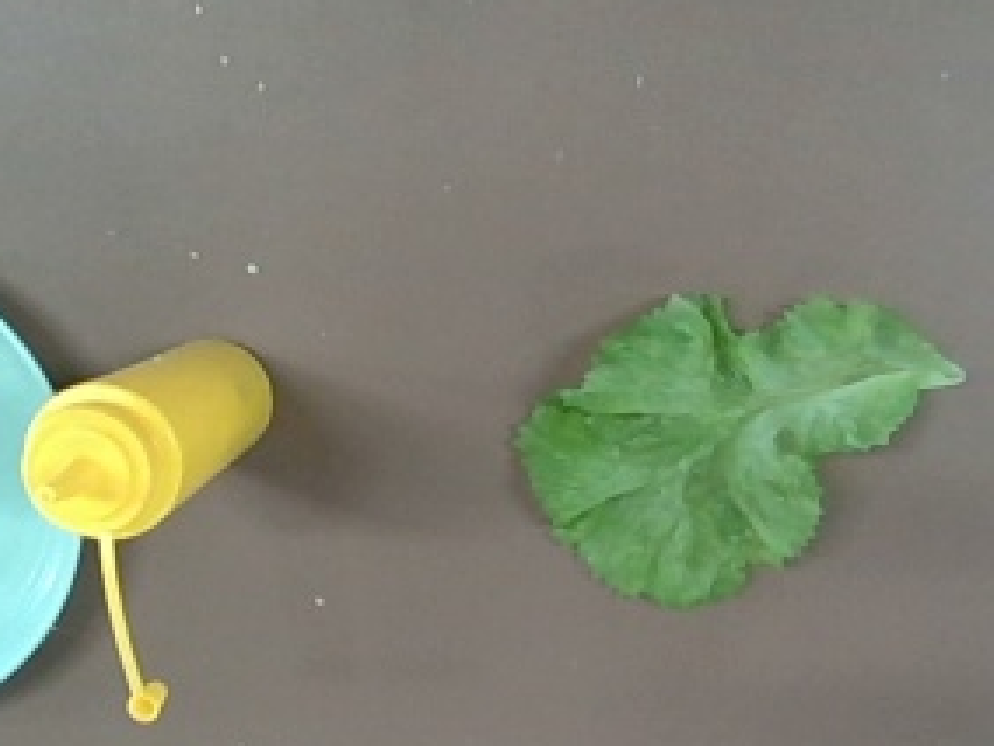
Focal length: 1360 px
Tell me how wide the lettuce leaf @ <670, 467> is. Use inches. 5.6 inches.
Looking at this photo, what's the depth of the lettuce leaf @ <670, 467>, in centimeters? 53.4 centimeters.
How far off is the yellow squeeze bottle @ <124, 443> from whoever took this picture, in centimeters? 38.7 centimeters.
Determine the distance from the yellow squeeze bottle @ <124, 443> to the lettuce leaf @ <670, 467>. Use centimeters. 22.3 centimeters.
